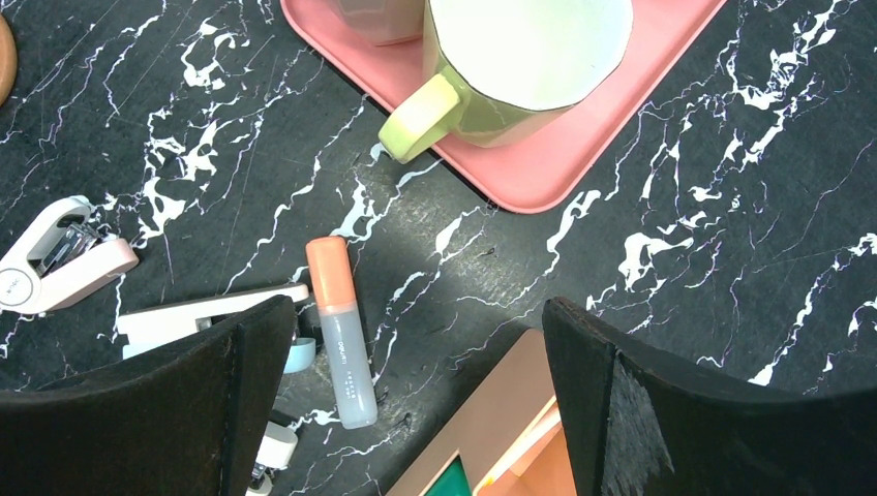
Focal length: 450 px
How far must the end effector move forward until its tips are level with the white stapler at (59, 264)?
A. 4 cm B. 7 cm
=> B.
How far must the end effector move forward until its tips are level with the pink tray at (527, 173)?
A. 7 cm B. 14 cm C. 51 cm D. 27 cm
=> B.
How far must the end effector move forward until its tips are level with the yellow-green cup at (519, 54)?
A. 18 cm B. 5 cm C. 34 cm D. 9 cm
=> D.
How far must the end effector move forward until its tips are level with the orange cap?
A. 6 cm B. 9 cm C. 3 cm D. 15 cm
=> B.
What lateral offset separates the pink tray from the gripper's fingertips?
A. left by 7 cm B. right by 7 cm
=> B.
